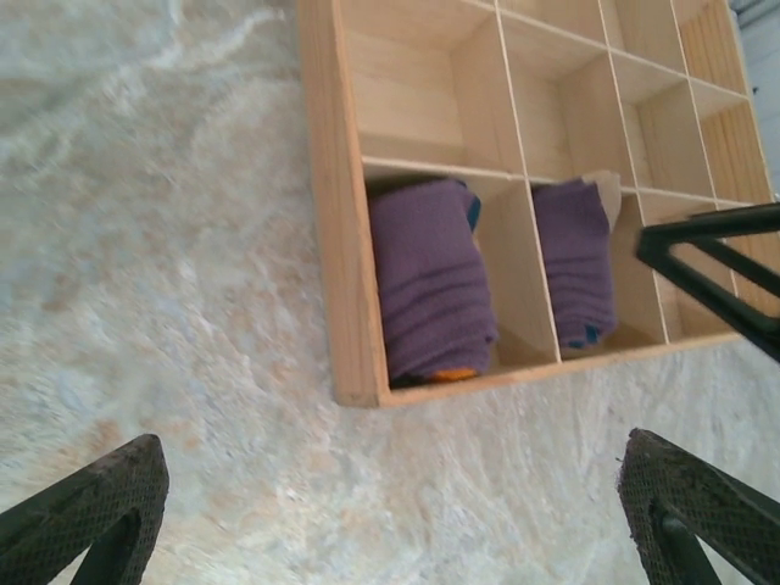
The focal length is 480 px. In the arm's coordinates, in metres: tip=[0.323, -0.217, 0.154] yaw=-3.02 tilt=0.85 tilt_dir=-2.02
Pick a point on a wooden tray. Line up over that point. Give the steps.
Wooden tray: at (507, 96)
Going straight down, the gripper lands at: (224, 423)
Offset right in the picture ~ 0.143 m
Offset up in the picture ~ 0.190 m
Picture right, in the arm's axes = (cos(yaw), sin(yaw)) = (cos(-3.02), sin(-3.02)) = (-0.993, -0.121)
Picture up, in the arm's axes = (-sin(yaw), cos(yaw)) = (0.121, -0.993)
Move = offset right * picture right + offset up * picture up = 0.143 * (-0.993, -0.121) + 0.190 * (0.121, -0.993) = (-0.119, -0.206) m
New position = tip + move = (0.323, -0.217) + (-0.119, -0.206) = (0.204, -0.423) m
Distance to move = sqrt((-0.119)**2 + (-0.206)**2) = 0.238 m
Lined up before the move (within 0.02 m)? 0.238 >= 0.02, so no
